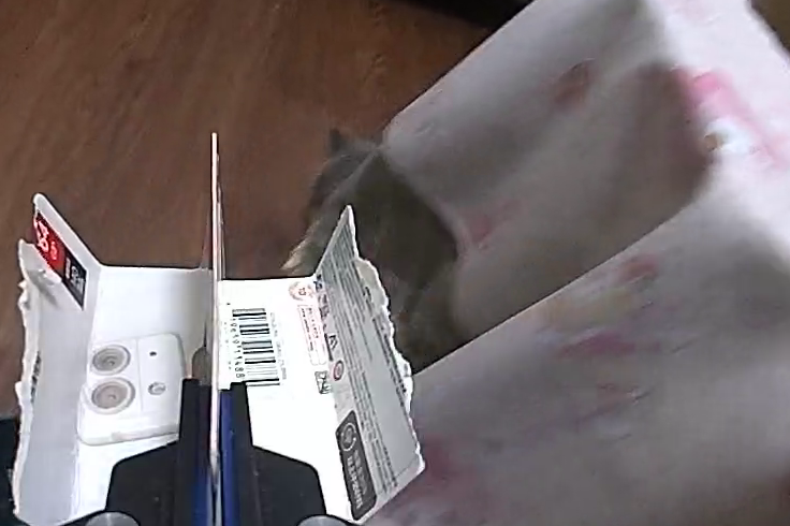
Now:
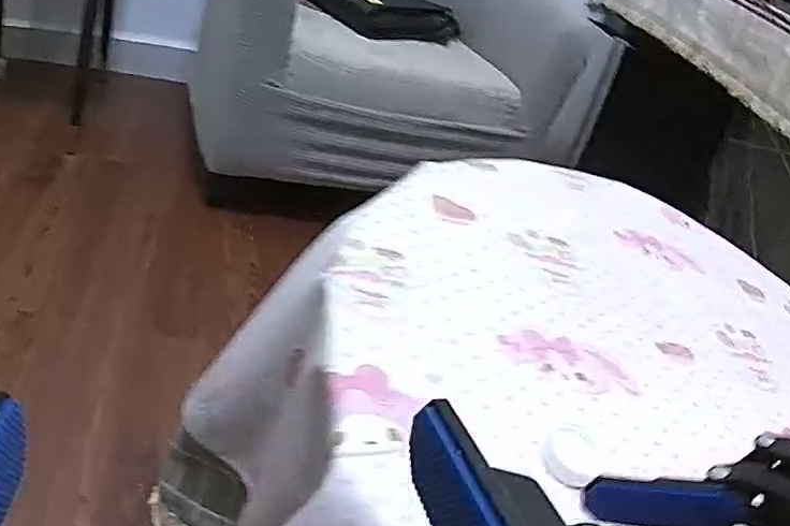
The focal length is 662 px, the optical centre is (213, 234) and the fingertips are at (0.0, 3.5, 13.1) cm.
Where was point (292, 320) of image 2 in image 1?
[569, 34]
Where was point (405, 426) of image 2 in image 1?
[779, 143]
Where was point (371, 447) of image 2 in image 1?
[756, 156]
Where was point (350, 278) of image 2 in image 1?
out of view
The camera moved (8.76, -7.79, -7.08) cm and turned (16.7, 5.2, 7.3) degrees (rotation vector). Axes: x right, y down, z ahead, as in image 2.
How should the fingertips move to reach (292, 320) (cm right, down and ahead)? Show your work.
In image 1: (569, 34)
Lens distortion: too large to triangulate
Depth by eye ≈ 35.5 cm
Right of the camera = (x - centre x) × depth / focal length = (292 - 213) × 35.5 / 662 = 4.2 cm
Down from the camera = (y - centre y) × depth / focal length = (320 - 234) × 35.5 / 662 = 4.6 cm
Offset = (right, down, depth) - fingertips = (4.2, 4.6, 35.5) - (0.0, 3.5, 13.1) = (4.2, 1.1, 22.4) cm
Between the fingers? no
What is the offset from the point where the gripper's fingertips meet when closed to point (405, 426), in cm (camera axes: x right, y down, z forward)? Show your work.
In image 1: (779, 143)
Lens distortion: too large to triangulate
Depth by eye ≈ 25.0 cm
Right of the camera ≈ 7.7 cm
Down from the camera ≈ 7.7 cm
Offset = (right, down, depth) - fingertips = (7.7, 7.7, 25.0) - (0.0, 3.5, 13.1) = (7.7, 4.2, 11.9) cm
Between the fingers? no
